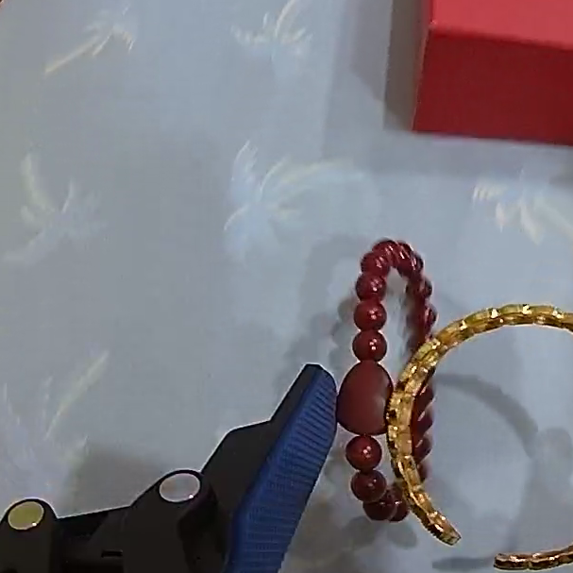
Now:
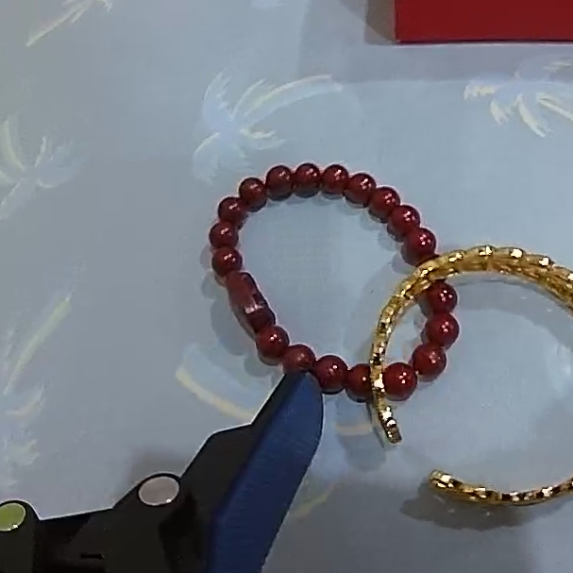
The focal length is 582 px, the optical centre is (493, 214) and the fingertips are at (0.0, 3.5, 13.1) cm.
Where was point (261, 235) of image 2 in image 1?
[290, 312]
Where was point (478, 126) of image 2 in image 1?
[482, 228]
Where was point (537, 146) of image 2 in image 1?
[532, 252]
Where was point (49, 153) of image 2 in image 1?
[77, 201]
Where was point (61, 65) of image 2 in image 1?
[83, 104]
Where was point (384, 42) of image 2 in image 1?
[401, 130]
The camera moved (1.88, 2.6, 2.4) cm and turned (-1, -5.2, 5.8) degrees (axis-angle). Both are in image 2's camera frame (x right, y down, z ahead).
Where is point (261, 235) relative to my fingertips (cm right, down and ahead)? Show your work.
In image 1: (290, 312)
Lens distortion: large, but it mostly cancels out here
Without the rotation = (290, 312) rotated by (1, 5.2, -5.8) degrees = (358, 316)
Parallax in x = 358 - 261 = 97 px
Pixels from centre = 358 - 493 = -135 px
Depth = (focal length * move right - pixels from centre * move ahead) / parallax = (582 * 1.88 - (-135) * 2.4) / 97 = (1094.16 - (-324)) / 97 = 1418.16 / 97 = 14.6 cm
Right of the camera: about -6.1 cm
Down from the camera: about 0.6 cm
From the fingertips = (right, down, depth) - fingertips = (-6.1, 0.6, 14.6) - (0.0, 3.5, 13.1) = (-6.1, -2.9, 1.5) cm
Between the fingers? no
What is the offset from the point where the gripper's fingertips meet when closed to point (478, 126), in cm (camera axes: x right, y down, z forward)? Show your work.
In image 1: (482, 228)
Lens distortion: small
Without the rotation = (482, 228) rotated by (1, 5.2, -5.8) degrees = (536, 216)
Parallax in y = 216 - 126 = 90 px
Pixels from centre = 216 - 214 = 2 px
Depth = (focal length * move down - pixels from centre * move ahead) / parallax = (582 * 2.6 - 2 * 2.4) / 90 = (1513.2 - 4.8) / 90 = 1508.4 / 90 = 16.8 cm
Right of the camera = (x - centre x) * depth / focal length = (478 - 493) * 16.8 / 582 = -0.4 cm
Down from the camera = (y - centre y) * depth / focal length = (126 - 214) * 16.8 / 582 = -2.5 cm
From the fingertips = (right, down, depth) - fingertips = (-0.4, -2.5, 16.8) - (0.0, 3.5, 13.1) = (-0.4, -6.0, 3.7) cm
Between the fingers? no
